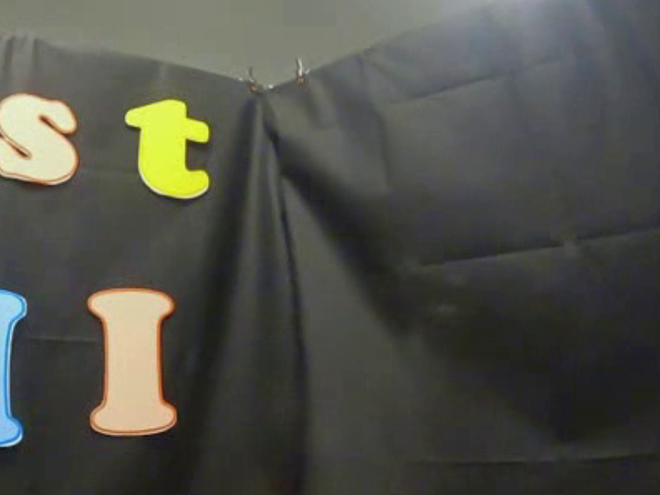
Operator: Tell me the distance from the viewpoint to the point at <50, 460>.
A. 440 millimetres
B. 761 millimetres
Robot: B
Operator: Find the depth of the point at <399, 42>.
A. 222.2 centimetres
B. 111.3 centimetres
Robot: B
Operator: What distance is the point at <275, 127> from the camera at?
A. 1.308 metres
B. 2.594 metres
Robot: A
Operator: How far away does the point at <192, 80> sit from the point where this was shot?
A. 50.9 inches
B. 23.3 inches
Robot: A
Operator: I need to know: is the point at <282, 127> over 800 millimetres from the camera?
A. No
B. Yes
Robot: B
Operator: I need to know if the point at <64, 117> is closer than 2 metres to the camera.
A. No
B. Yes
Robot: B
